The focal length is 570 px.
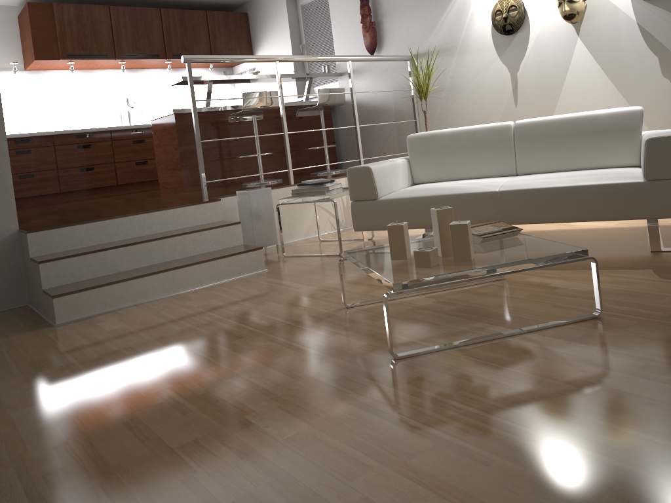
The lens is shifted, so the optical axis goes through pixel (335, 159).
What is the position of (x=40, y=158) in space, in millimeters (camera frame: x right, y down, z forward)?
(-3190, -17, 6201)

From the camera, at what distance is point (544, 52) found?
4.42 metres

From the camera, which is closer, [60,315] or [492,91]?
[60,315]

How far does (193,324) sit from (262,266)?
101 cm

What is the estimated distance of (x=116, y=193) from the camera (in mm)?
6696

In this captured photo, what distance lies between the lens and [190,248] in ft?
11.6

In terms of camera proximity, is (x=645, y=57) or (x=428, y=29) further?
(x=428, y=29)

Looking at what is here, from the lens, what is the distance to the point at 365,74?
6.08m

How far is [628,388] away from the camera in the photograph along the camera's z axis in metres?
1.49

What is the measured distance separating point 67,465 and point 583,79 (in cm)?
396

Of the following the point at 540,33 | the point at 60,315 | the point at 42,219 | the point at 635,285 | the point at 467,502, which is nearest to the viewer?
the point at 467,502

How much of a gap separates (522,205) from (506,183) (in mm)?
230

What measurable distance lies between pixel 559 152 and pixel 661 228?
727 mm

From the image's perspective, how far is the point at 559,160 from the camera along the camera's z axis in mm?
3469

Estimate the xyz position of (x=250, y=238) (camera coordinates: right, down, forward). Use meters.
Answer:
(-0.60, 0.56, 4.06)

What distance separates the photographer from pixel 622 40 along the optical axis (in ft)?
13.0

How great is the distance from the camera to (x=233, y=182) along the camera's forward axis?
18.8 ft

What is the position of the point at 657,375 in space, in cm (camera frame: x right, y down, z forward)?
(86, 58, 154)

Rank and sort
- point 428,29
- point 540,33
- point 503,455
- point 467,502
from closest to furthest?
1. point 467,502
2. point 503,455
3. point 540,33
4. point 428,29

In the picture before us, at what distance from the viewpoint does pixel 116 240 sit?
11.6ft

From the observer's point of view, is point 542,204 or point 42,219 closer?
point 542,204

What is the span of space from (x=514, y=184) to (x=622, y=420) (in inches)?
73.4

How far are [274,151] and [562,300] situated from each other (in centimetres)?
410
